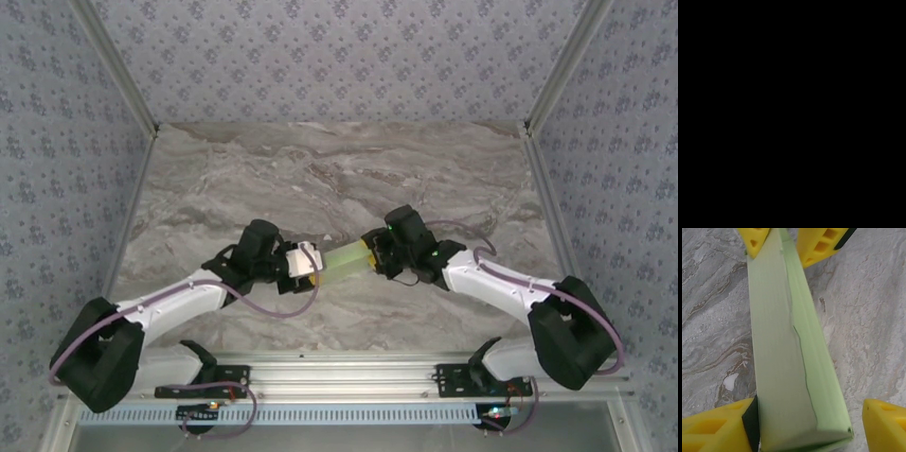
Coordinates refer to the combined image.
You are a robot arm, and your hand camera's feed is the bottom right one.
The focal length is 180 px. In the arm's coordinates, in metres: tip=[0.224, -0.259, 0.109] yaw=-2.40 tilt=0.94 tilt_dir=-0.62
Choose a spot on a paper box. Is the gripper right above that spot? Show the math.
Paper box: pixel (779, 345)
Spot straight below the gripper: (811, 409)
Error right in the picture ≈ -0.013 m
Error up in the picture ≈ 0.031 m
Picture right, in the arm's axes = (cos(yaw), sin(yaw)) = (cos(-2.40), sin(-2.40)) = (-0.737, -0.675)
Picture up, in the arm's axes = (-sin(yaw), cos(yaw)) = (0.675, -0.737)
Move = error right × picture right + error up × picture up = -0.013 × (-0.737, -0.675) + 0.031 × (0.675, -0.737) = (0.031, -0.014) m
New position = tip + move = (0.224, -0.259) + (0.031, -0.014) = (0.255, -0.273) m
Distance to move = √(0.031² + (-0.014)²) = 0.034 m
Lined up (within 0.02 m)? 0.034 ≥ 0.02, so no
